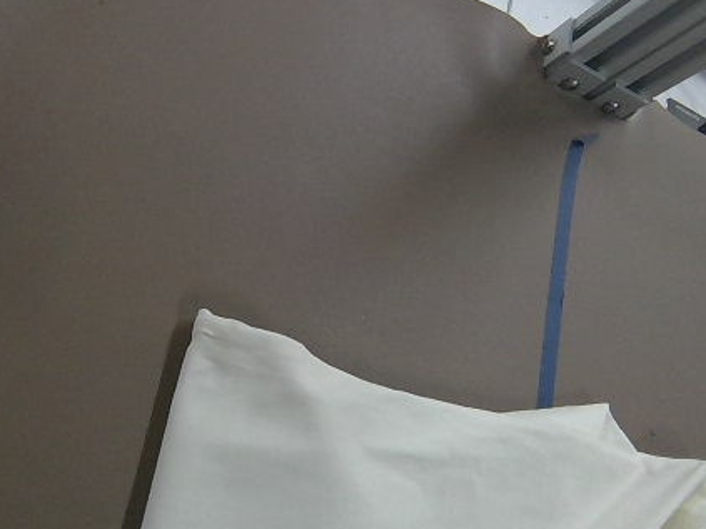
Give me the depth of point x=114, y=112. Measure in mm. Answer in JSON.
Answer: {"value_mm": 338}
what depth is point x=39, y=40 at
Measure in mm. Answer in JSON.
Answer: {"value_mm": 330}
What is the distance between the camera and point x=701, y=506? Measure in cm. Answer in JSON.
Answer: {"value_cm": 43.7}
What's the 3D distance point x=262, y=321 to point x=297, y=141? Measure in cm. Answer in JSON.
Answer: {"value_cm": 9.4}
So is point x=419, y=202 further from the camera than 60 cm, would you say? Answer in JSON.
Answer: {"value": false}
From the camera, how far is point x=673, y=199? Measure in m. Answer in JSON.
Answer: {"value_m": 0.501}
